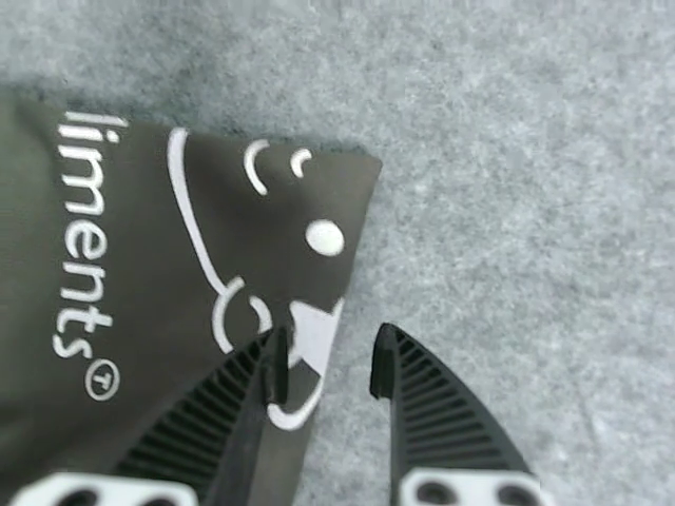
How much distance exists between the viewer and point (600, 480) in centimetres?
13.8

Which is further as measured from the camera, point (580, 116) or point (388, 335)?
point (580, 116)

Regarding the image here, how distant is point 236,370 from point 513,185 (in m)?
0.100

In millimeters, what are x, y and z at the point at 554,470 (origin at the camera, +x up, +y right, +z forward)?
(-64, 62, 141)

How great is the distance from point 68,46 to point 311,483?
18.4 centimetres

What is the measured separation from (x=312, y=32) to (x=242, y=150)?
0.170 feet

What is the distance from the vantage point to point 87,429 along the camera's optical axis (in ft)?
0.467

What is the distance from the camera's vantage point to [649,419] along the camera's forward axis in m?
0.137

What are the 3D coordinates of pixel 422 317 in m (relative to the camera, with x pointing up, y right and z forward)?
(-0.021, 0.025, 0.151)

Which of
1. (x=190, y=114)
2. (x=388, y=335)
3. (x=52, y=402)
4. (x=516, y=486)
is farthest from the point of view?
(x=190, y=114)

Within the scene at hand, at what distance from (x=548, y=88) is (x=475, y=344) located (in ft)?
0.273

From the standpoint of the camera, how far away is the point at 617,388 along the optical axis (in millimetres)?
139

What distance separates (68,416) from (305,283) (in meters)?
0.082

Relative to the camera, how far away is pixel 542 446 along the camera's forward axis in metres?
0.142

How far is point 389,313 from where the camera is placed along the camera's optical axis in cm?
15.3

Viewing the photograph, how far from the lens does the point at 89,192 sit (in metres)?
0.154

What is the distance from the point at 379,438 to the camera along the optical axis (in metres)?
0.151

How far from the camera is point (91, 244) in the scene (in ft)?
0.509

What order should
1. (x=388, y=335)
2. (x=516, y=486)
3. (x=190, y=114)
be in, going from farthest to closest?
(x=190, y=114) > (x=388, y=335) > (x=516, y=486)

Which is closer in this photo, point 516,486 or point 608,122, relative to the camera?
point 516,486

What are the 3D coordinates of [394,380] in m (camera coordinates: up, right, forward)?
(-0.028, 0.011, 0.104)

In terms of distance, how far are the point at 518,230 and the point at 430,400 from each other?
0.073 m
